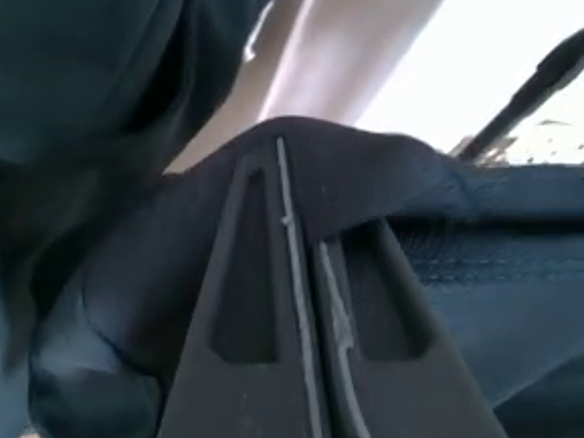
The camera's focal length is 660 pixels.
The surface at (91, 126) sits 0.227 meters from the camera.
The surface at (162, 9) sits 0.234 meters from the camera.
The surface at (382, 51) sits 0.810 meters from the camera.
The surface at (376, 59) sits 0.824 meters from the camera.
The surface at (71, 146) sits 0.228 meters from the camera.
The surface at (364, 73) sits 0.849 meters from the camera.
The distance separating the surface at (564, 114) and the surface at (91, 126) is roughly 1.054 meters.
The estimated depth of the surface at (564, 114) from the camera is 1.129 meters.
